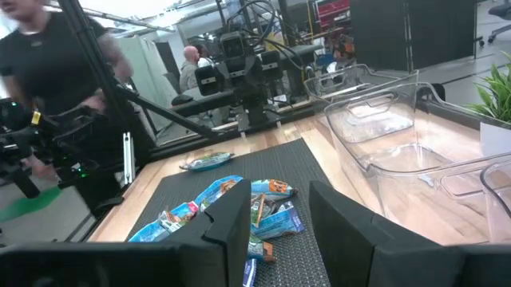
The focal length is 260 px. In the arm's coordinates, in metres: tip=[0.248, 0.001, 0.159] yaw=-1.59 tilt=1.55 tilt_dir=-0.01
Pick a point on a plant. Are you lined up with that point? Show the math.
Plant: pixel (496, 92)
Where the gripper would land if it went straight down: below the image
Offset right in the image ≈ 0.265 m
Offset up in the image ≈ 0.213 m
Image right, in the arm's axes = (cos(yaw), sin(yaw)) = (cos(-1.59), sin(-1.59)) = (-0.019, -1.000)
Image up, in the arm's axes = (-sin(yaw), cos(yaw)) = (1.000, -0.019)
Move = offset right × image right + offset up × image up = 0.265 × (-0.019, -1.000) + 0.213 × (1.000, -0.019) = (0.208, -0.269) m
Goal = tip + move = (0.248, 0.001) + (0.208, -0.269) = (0.456, -0.268) m
Distance to move = √(0.208² + (-0.269)²) = 0.340 m
Lined up (within 0.02 m)? 0.340 ≥ 0.02, so no
